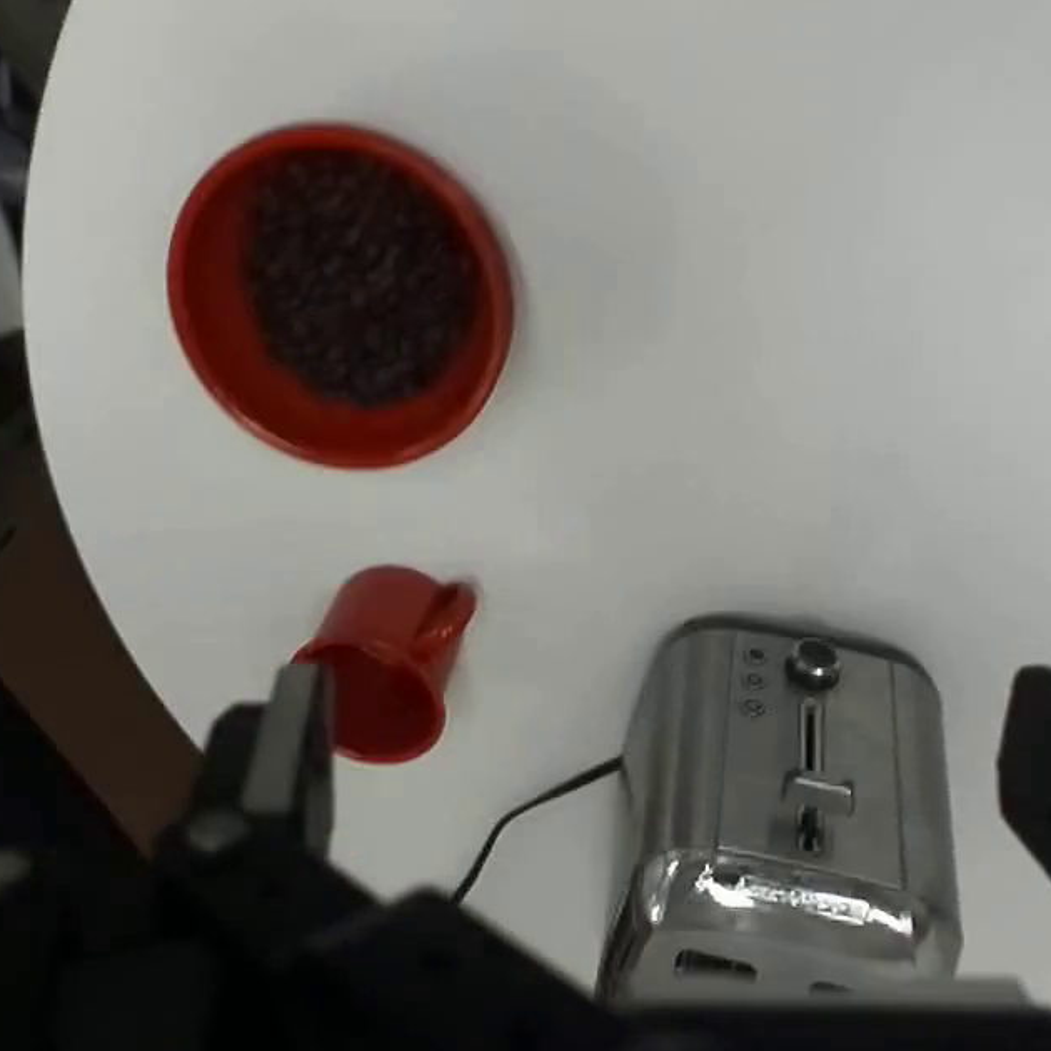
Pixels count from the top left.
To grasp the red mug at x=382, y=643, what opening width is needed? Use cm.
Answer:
8.3 centimeters
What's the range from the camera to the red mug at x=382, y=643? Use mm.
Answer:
670 millimeters
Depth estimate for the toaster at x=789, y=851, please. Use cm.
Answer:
55.6 centimeters
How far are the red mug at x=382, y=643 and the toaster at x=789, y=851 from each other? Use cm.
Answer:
23.8 centimeters
